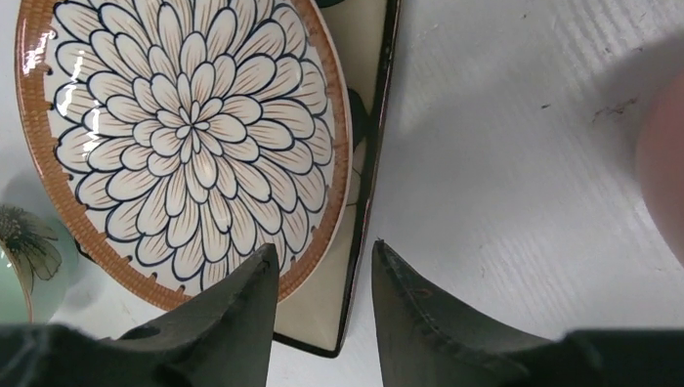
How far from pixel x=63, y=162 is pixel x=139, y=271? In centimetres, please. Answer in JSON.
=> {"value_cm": 8}
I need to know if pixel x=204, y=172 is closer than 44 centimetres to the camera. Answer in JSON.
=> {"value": true}
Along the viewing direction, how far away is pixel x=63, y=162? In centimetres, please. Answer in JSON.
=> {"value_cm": 25}
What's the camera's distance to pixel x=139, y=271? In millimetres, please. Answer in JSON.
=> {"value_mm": 247}
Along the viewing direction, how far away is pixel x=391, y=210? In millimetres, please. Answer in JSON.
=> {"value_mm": 218}
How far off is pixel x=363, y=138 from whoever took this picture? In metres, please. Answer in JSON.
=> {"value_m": 0.20}
